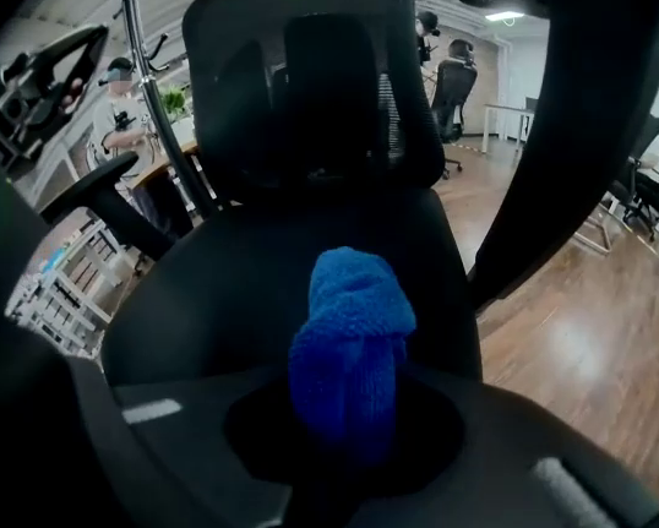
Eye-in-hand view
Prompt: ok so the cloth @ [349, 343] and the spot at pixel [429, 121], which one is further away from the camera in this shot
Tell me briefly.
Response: The spot at pixel [429, 121], it's more distant.

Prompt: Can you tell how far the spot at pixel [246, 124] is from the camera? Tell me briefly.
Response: It's 268 mm away.

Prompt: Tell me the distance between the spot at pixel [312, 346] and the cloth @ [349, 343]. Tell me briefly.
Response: About 14 mm, straight-line.

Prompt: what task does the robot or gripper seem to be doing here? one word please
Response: wiping

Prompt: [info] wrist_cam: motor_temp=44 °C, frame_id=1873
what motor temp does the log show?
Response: 44 °c

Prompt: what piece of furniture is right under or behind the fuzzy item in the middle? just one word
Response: chair

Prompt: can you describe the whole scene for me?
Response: a bunched-up blue cloth is in the middle of the view, in front of a black office chair with a mesh back. behind it is a room with a wood-look floor, white tables and more black chairs. a person in a cap is off to the left, and there are more people at the back.

